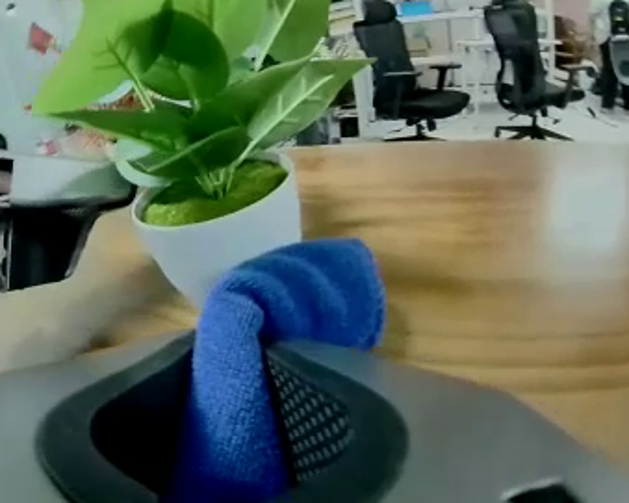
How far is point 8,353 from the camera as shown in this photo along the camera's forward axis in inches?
5.84

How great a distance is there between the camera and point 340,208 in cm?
27.0

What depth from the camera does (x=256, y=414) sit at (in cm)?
8.7

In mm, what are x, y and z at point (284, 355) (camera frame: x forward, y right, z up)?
(94, -9, -35)

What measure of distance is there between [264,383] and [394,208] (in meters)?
0.20

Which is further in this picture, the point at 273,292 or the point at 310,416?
the point at 273,292

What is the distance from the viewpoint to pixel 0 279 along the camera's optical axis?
119 millimetres

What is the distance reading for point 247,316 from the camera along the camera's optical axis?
0.329 ft

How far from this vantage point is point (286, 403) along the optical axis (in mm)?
91

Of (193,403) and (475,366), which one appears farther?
(475,366)

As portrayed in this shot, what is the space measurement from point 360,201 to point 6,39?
5.465ft

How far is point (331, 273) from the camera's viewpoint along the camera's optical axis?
0.12m

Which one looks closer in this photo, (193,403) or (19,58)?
(193,403)

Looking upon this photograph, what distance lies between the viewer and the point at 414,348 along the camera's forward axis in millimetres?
155

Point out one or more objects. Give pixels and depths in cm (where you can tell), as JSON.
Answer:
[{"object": "bunched blue cloth", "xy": [268, 320], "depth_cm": 10.6}, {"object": "white flower pot", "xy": [223, 234]}]

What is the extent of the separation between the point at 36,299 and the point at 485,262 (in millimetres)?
392

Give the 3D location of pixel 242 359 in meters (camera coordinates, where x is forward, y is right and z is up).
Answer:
(0.093, -0.023, -0.037)
